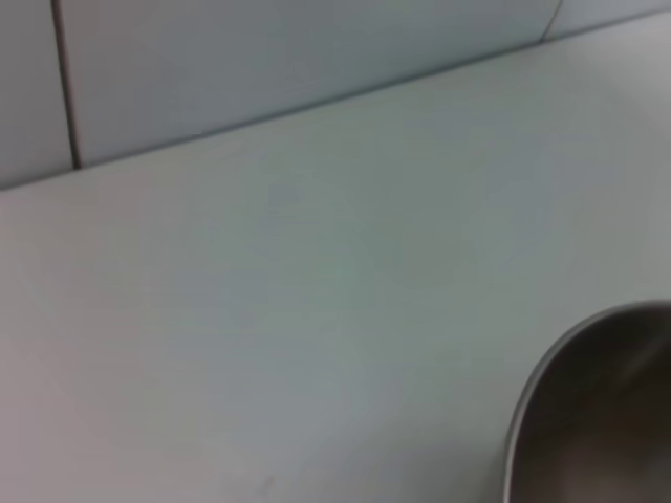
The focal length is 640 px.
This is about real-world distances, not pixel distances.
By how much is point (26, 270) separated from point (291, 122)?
0.19 metres

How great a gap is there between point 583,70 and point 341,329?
336 millimetres

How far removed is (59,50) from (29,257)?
0.330ft

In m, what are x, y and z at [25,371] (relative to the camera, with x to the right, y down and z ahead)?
(-0.132, 0.051, 0.282)

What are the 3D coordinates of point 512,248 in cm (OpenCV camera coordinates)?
(11.0, -0.3, 38.3)

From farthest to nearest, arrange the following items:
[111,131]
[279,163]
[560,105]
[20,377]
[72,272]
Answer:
1. [560,105]
2. [279,163]
3. [111,131]
4. [72,272]
5. [20,377]

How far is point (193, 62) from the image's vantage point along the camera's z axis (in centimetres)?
35.1

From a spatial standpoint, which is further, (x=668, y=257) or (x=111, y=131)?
(x=668, y=257)

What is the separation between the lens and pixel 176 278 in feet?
1.07

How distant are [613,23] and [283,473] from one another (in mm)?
510

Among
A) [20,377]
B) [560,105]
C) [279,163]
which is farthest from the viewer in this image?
[560,105]

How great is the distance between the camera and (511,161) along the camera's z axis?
43.3 cm

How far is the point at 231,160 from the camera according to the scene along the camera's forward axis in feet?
1.26

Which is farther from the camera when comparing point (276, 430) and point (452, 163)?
point (452, 163)

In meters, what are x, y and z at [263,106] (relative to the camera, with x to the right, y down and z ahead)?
(-0.041, -0.094, 0.406)

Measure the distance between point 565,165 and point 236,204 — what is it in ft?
0.76

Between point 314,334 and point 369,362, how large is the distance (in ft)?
0.10

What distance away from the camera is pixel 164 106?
1.188 feet

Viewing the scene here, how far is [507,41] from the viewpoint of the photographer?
513 millimetres

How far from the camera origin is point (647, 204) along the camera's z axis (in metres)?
0.43

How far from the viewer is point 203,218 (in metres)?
0.35

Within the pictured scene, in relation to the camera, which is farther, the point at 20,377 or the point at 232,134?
the point at 232,134

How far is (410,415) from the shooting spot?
0.30m
